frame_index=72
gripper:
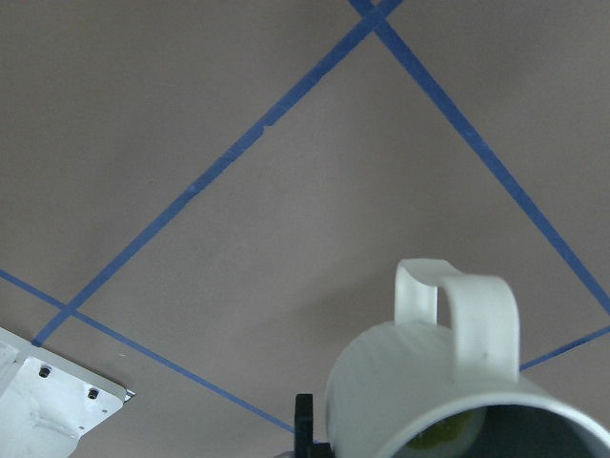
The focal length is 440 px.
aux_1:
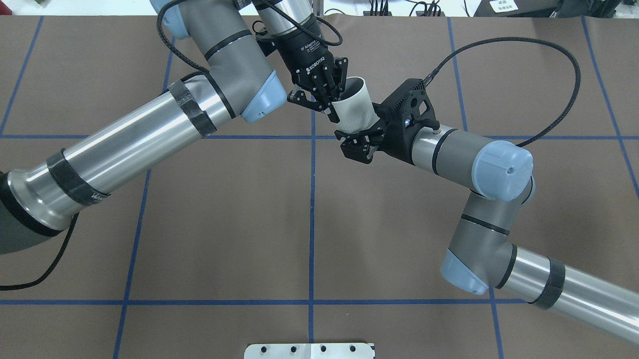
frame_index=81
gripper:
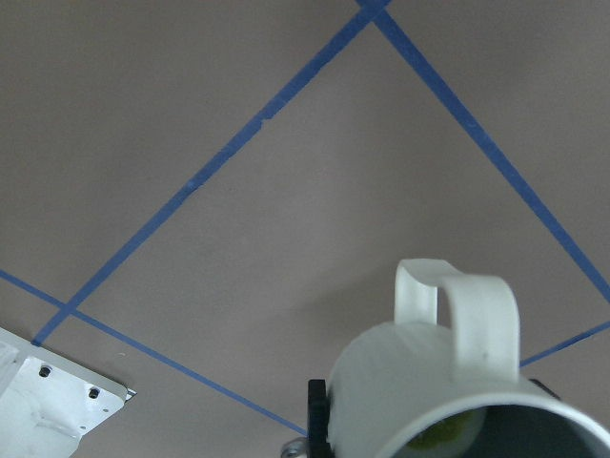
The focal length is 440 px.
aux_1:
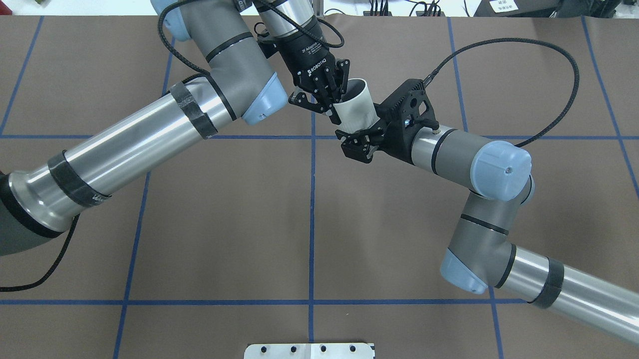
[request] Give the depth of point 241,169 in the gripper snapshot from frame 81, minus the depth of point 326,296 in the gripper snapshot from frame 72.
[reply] -86 mm
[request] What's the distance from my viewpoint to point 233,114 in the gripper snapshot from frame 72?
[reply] 314 mm
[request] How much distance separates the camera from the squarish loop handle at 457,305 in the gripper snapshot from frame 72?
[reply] 150 mm
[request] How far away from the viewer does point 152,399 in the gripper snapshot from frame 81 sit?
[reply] 539 mm
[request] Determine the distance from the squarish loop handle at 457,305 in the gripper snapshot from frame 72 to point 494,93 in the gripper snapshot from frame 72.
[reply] 208 mm
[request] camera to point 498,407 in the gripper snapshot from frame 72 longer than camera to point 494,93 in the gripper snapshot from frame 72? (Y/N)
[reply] N
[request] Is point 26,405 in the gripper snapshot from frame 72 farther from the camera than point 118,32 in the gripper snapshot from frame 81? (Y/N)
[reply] Y
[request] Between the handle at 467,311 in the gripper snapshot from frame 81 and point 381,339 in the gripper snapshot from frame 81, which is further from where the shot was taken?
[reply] Point 381,339 in the gripper snapshot from frame 81
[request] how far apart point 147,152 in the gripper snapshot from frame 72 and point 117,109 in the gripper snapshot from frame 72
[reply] 36 mm
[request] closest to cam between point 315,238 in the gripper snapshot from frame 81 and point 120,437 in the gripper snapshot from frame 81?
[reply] Point 315,238 in the gripper snapshot from frame 81
